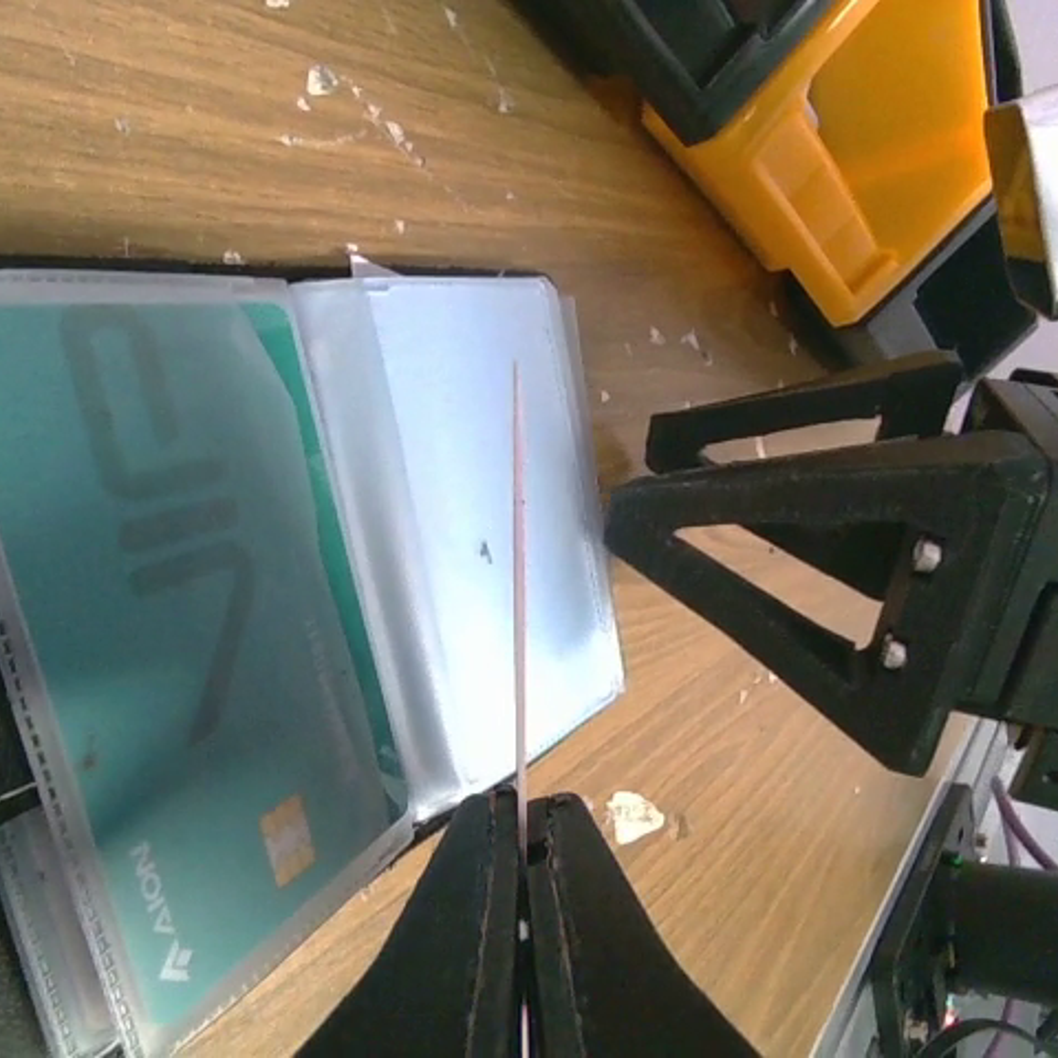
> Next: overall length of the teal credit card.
8.8 cm
